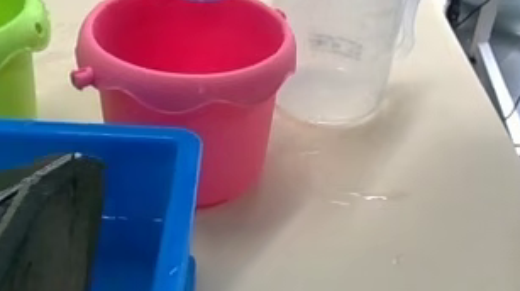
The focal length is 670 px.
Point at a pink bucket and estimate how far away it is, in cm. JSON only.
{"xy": [200, 56], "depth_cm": 39.2}
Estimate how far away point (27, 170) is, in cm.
8.2
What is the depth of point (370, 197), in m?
0.40
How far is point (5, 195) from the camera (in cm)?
7.4
